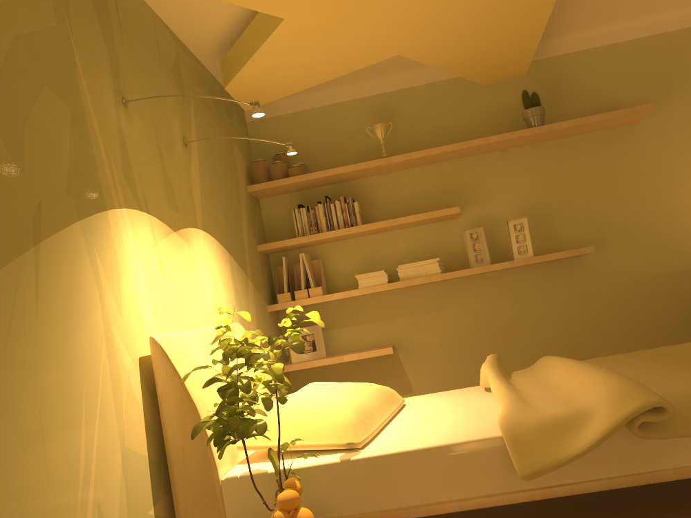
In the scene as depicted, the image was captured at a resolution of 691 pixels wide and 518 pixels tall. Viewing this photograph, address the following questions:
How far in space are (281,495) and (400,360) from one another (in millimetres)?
2514

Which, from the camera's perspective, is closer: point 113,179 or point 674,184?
point 113,179

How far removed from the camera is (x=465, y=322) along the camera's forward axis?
410 cm

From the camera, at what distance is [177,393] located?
2.06m

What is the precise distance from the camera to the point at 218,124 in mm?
3626

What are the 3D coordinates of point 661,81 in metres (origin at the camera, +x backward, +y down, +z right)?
(-4.05, -1.18, 2.10)

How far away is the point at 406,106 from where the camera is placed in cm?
424

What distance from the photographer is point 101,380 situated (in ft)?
5.95

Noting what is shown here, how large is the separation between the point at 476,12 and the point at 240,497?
239 cm

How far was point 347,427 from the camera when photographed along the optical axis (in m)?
2.12

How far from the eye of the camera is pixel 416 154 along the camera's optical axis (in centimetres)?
391

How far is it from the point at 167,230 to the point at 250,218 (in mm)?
1430

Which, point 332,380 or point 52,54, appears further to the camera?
point 332,380

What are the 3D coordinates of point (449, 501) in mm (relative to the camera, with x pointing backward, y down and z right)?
(-1930, 769, 330)

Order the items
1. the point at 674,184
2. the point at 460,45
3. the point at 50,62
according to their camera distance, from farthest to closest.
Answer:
the point at 674,184 → the point at 460,45 → the point at 50,62

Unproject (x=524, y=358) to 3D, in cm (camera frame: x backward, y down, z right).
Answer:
(-404, 66, 119)

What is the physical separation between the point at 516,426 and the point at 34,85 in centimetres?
176

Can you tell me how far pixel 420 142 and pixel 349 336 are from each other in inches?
55.8

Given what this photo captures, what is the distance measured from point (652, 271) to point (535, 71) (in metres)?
1.54

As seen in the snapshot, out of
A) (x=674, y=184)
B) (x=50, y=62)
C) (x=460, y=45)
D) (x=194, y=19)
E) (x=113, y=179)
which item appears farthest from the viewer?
(x=674, y=184)

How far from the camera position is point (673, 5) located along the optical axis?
3909 mm

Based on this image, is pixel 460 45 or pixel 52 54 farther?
pixel 460 45

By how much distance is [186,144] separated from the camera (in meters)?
2.97
